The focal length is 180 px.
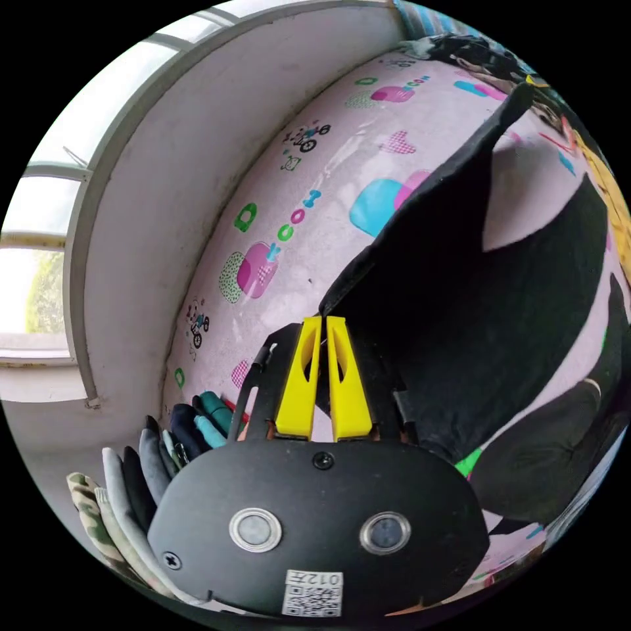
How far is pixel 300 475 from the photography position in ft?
0.141

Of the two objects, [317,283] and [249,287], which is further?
[249,287]

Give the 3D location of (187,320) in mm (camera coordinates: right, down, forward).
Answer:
(-627, -4, 761)

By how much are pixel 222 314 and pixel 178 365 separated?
44.5 centimetres

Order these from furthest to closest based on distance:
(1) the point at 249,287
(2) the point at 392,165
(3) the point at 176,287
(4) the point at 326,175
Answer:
1. (3) the point at 176,287
2. (1) the point at 249,287
3. (4) the point at 326,175
4. (2) the point at 392,165

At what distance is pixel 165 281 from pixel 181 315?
0.670 feet

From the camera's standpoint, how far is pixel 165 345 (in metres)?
0.790

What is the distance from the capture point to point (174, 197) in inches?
18.10

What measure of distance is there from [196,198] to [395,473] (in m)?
0.864

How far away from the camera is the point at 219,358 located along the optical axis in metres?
0.642

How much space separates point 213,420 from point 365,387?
601 mm

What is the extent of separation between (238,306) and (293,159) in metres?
0.536

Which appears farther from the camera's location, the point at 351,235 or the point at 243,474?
the point at 351,235

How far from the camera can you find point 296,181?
1.550 ft

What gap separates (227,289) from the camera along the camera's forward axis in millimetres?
610

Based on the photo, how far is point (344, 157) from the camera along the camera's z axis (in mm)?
398

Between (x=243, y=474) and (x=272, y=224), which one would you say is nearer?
(x=243, y=474)

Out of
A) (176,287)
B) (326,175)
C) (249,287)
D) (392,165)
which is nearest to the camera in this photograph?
(392,165)

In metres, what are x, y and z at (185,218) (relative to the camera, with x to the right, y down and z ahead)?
(-0.521, -0.402, 0.550)

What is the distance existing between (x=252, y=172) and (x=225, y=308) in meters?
0.552

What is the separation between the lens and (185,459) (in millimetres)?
312

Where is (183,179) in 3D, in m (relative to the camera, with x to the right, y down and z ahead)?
(-0.483, -0.504, 0.436)

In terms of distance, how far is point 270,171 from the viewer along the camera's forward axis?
1.722 ft
